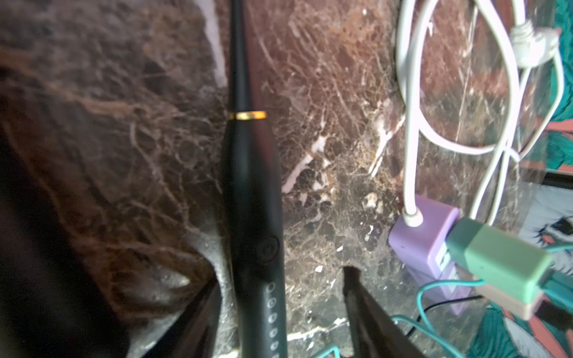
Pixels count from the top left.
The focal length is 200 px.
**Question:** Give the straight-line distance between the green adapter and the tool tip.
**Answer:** About 0.144 m.

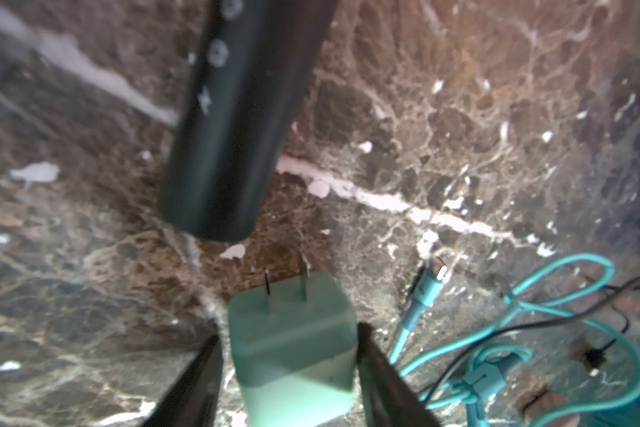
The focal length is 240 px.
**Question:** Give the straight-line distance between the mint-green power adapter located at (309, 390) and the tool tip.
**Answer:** About 0.018 m.

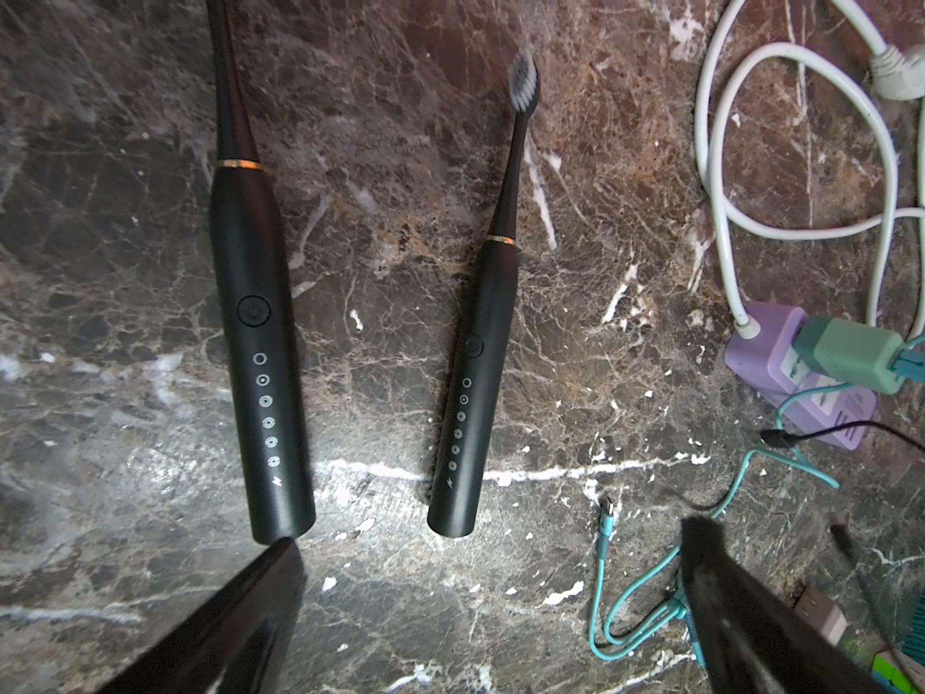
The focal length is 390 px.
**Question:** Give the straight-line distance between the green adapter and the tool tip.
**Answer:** About 0.263 m.

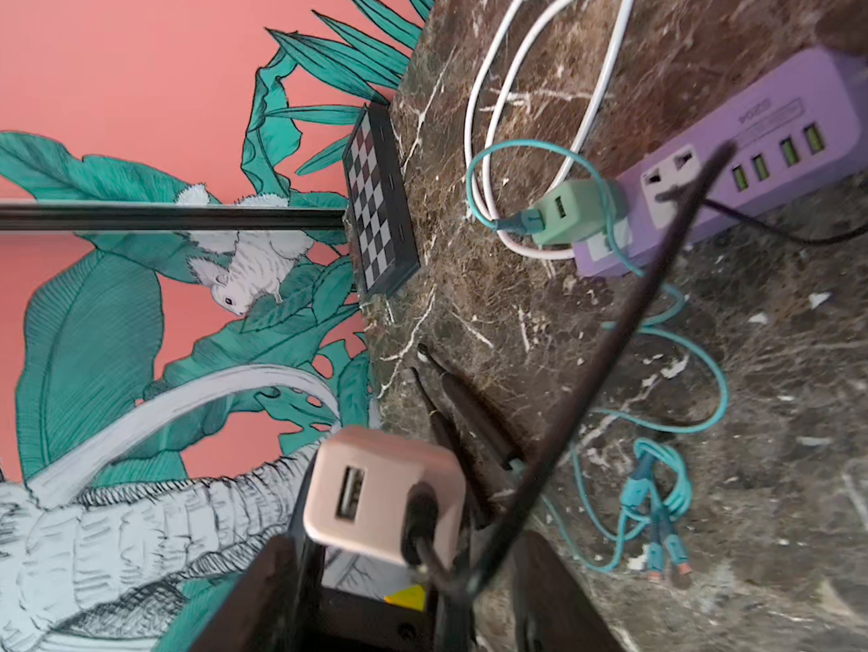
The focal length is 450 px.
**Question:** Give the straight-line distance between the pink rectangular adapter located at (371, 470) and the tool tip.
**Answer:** About 0.026 m.

